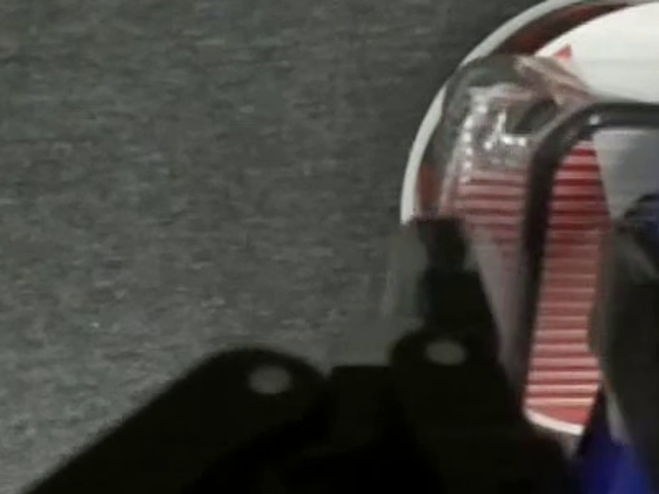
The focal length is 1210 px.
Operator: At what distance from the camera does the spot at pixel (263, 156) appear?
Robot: 0.260m.
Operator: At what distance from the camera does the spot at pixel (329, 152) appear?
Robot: 0.263m.
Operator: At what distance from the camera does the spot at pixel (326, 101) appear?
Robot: 0.258m.
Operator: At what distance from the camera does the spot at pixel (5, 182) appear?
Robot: 0.252m.
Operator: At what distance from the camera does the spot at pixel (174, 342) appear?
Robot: 0.272m.
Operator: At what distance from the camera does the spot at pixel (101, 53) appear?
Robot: 0.246m.
